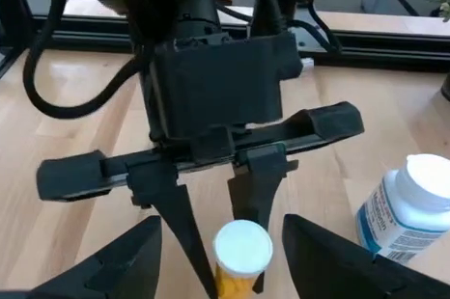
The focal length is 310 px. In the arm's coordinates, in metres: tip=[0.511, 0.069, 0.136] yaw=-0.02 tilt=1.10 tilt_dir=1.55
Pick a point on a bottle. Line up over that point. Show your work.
Bottle: pixel (240, 260)
Where the gripper would land: (217, 270)
Gap right in the picture ≈ 0.010 m
Gap up in the picture ≈ 0.004 m
Picture right, in the arm's axes = (cos(yaw), sin(yaw)) = (cos(-0.02), sin(-0.02)) = (1.000, -0.020)
Picture up, in the arm's axes = (-sin(yaw), cos(yaw)) = (0.020, 1.000)
Move = gap right * picture right + gap up * picture up = 0.010 * (1.000, -0.020) + 0.004 * (0.020, 1.000) = (0.010, 0.004) m
Goal = tip + move = (0.511, 0.069) + (0.010, 0.004) = (0.521, 0.073) m
Length of the move = sqrt(0.010^2 + 0.004^2) = 0.011 m
Already lined up (within 0.02 m)? 0.011 < 0.02, so yes
